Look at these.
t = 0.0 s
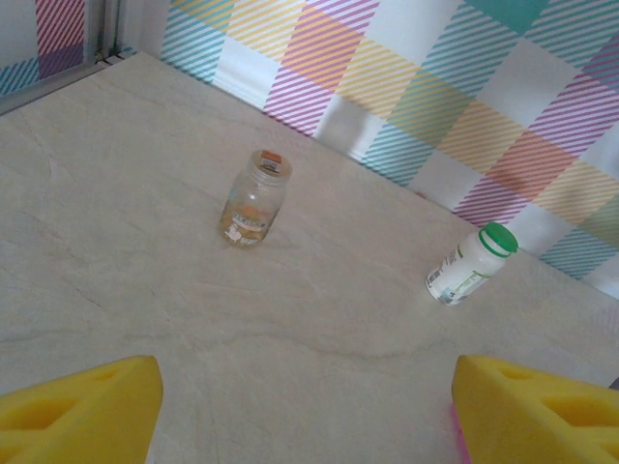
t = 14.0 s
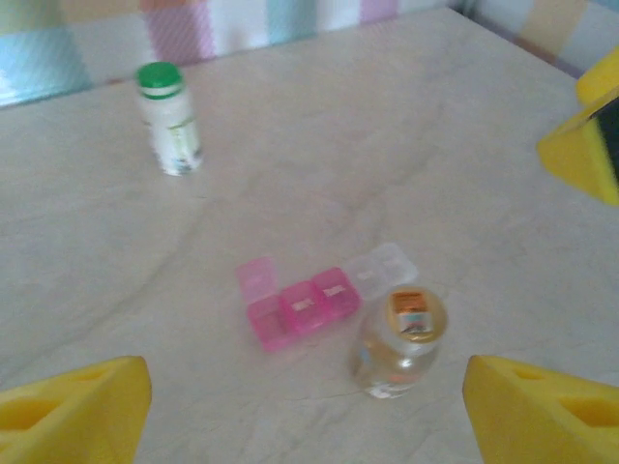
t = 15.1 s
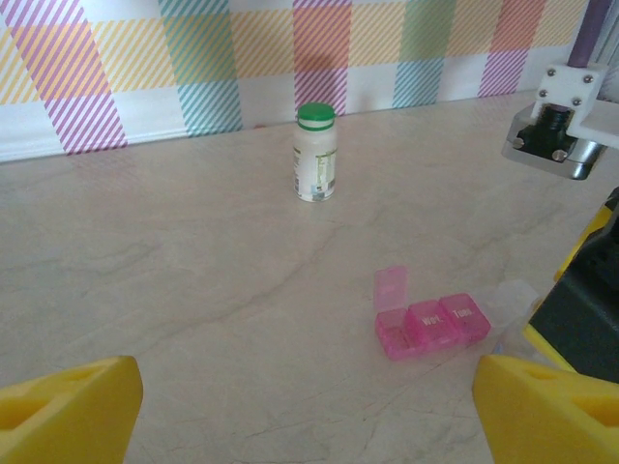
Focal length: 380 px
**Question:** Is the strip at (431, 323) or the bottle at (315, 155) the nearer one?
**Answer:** The strip is in front.

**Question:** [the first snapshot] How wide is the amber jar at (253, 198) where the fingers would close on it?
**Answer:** Best guess: 4.9 cm.

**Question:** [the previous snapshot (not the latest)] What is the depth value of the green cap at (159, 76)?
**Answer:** Maybe 33.7 cm.

